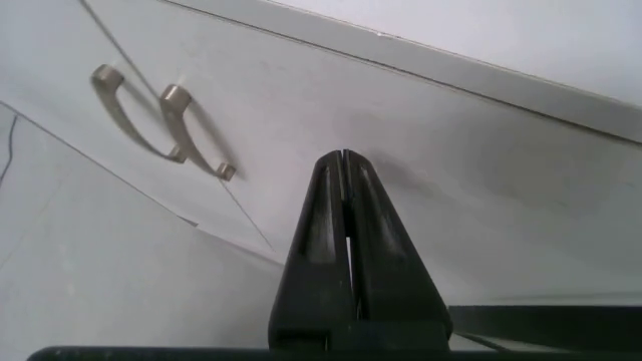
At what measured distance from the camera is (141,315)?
88.6 cm

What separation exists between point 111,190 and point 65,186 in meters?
0.158

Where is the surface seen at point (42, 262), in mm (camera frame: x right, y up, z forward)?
(-806, -245, 946)

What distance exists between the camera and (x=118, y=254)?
94.4 cm

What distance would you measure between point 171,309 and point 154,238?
21.0 cm

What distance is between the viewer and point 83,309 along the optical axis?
89.7cm

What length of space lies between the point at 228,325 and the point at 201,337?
0.253 ft

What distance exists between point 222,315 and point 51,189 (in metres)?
0.696

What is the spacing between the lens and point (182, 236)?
95.1 centimetres

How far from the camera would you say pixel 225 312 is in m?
0.881

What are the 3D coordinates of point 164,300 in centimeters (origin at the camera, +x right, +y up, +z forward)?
(-42.6, -33.7, 89.6)

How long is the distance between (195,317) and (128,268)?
0.805 feet

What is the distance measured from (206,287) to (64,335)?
0.395 metres

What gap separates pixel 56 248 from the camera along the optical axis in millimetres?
958

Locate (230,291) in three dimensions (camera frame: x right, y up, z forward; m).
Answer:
(-0.243, -0.310, 0.896)

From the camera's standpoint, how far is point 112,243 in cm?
95.7

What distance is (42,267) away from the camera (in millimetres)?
941

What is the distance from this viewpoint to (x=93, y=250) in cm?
95.2
